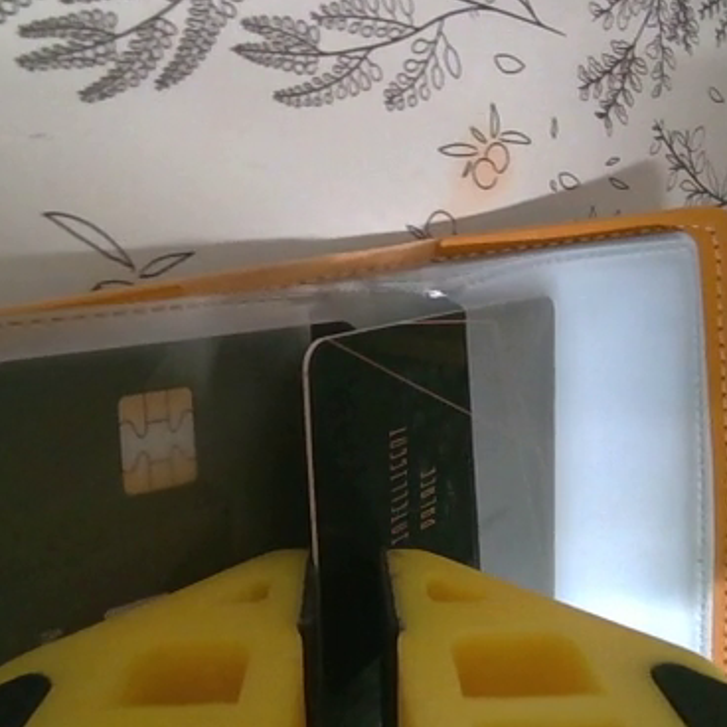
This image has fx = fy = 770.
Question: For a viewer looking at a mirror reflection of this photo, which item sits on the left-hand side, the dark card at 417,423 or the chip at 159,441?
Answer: the dark card

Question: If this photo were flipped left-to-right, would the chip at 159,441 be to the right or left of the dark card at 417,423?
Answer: right

